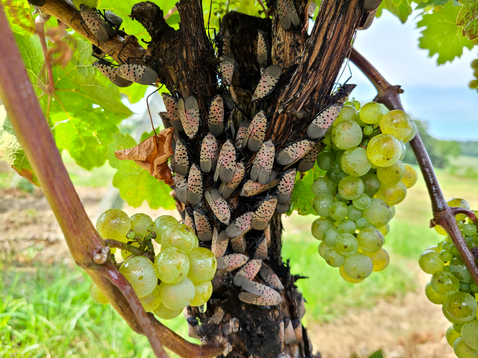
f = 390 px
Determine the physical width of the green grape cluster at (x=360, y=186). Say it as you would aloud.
five centimetres
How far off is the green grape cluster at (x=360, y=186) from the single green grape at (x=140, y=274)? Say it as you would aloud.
fourteen centimetres
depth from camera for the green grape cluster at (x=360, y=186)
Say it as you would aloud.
twenty-three centimetres
